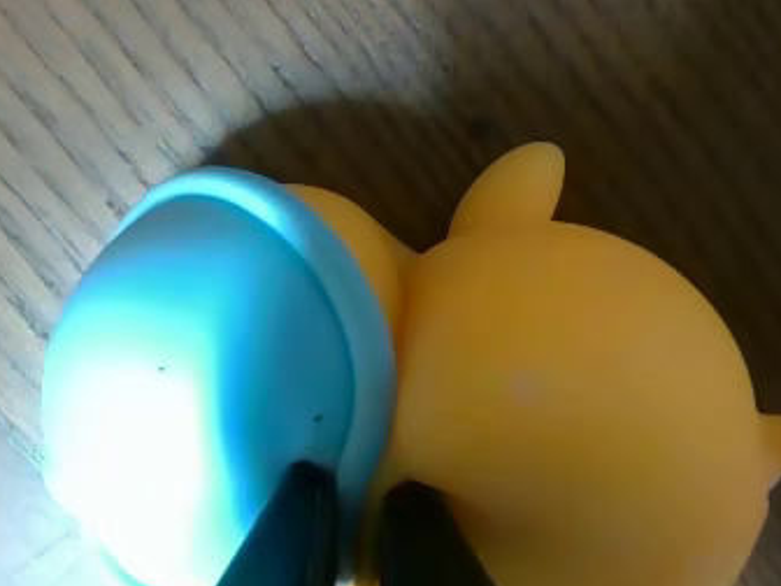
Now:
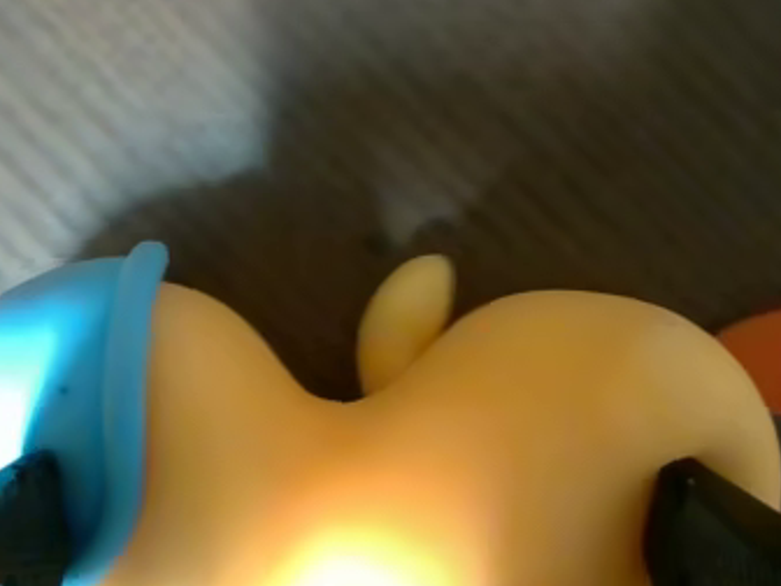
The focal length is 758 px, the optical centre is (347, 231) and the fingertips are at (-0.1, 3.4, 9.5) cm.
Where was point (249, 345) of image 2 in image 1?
[368, 227]
